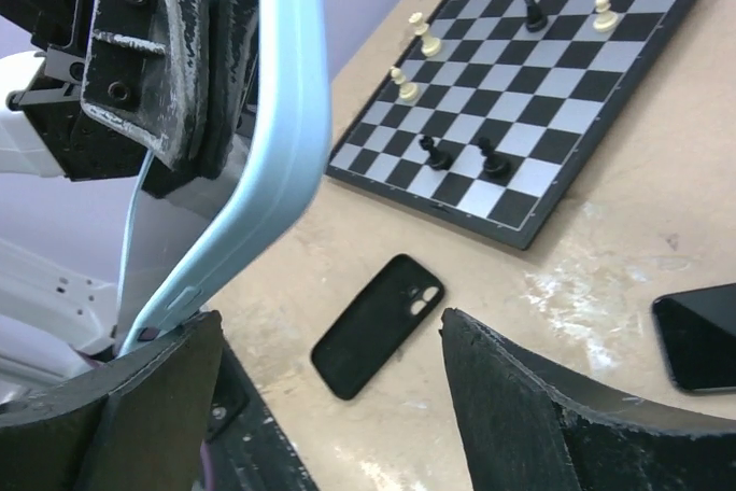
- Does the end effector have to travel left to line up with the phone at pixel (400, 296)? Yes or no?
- No.
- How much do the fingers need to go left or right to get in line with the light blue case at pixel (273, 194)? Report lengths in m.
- 0.007 m to the left.
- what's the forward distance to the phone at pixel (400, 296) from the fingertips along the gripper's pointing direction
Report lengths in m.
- 0.214 m.
